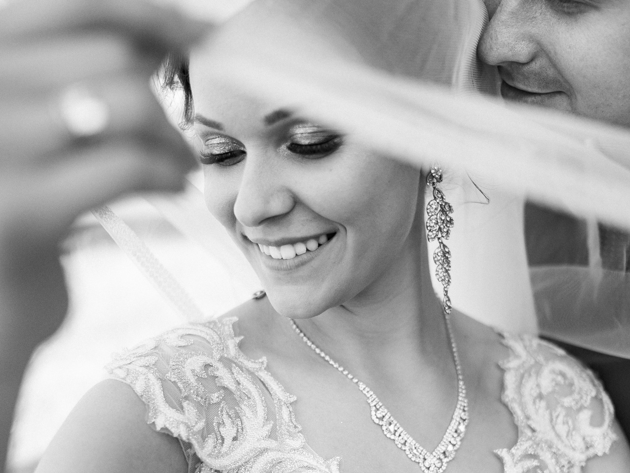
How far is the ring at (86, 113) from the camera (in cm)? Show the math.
Opposite edges: (79, 83), (79, 136)
True span ≈ 2.0 cm
Span in the image = 136 - 83 = 53 px
Focal length ≈ 940 px
Distance = focal length × true span / span in the image = 940 × 2.0 / 53 = 35.5 cm
